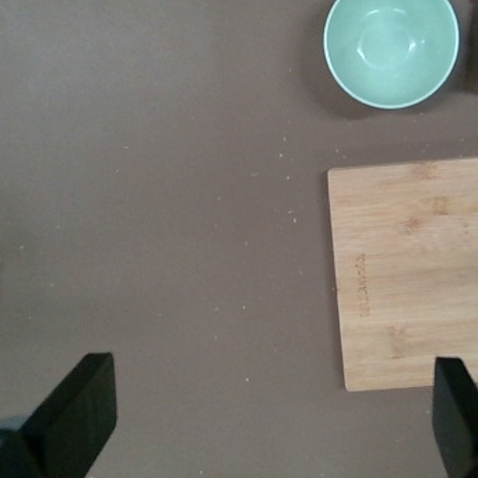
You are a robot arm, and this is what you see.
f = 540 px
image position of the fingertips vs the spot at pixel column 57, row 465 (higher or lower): higher
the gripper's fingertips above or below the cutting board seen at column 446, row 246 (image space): below
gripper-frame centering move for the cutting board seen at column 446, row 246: 14.6 cm to the right, then 5.8 cm down
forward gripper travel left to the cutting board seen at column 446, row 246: 37.3 cm
